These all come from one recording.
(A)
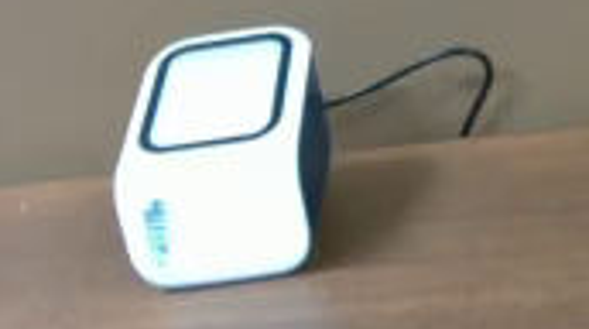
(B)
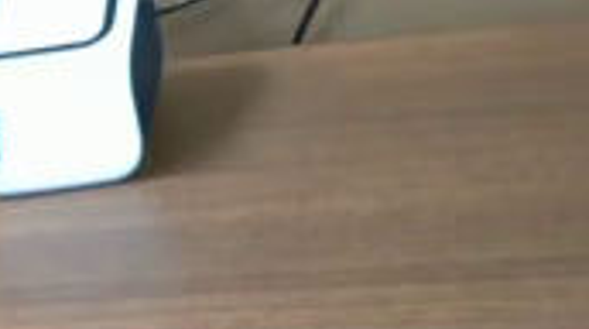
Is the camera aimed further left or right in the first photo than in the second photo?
left
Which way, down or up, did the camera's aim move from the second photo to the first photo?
up
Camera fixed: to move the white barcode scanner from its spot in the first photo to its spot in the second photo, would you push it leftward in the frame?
yes
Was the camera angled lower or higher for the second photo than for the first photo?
lower
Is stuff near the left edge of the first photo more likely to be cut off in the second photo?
yes
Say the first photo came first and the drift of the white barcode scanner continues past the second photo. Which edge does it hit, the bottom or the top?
the top
